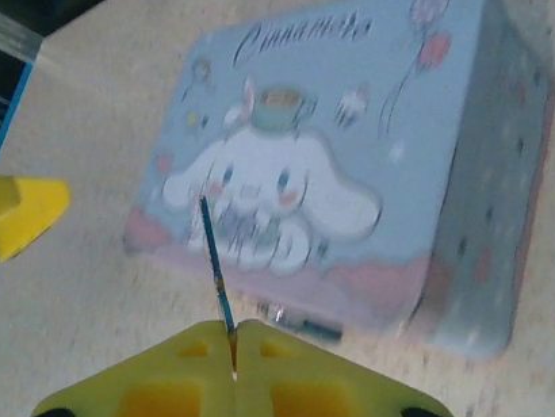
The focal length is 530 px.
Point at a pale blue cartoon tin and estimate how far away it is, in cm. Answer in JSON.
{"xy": [359, 136], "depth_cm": 19.0}
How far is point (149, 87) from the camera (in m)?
0.499
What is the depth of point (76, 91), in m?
0.644
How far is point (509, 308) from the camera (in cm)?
19.4
